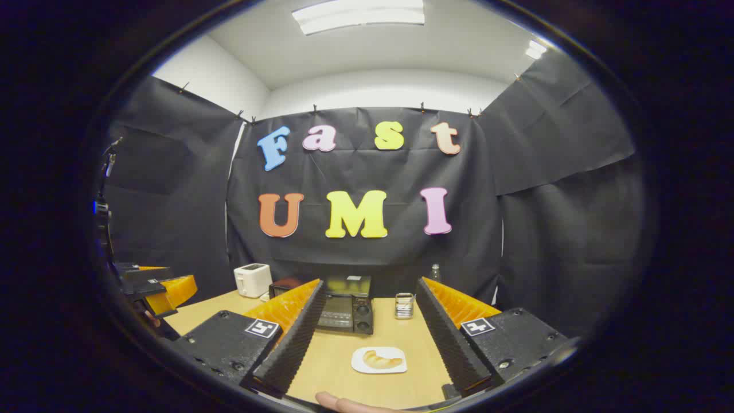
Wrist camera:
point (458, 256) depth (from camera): 953 mm
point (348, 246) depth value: 1030 mm
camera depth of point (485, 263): 895 mm
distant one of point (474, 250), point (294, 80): point (294, 80)
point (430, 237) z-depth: 995 mm
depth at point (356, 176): 1137 mm
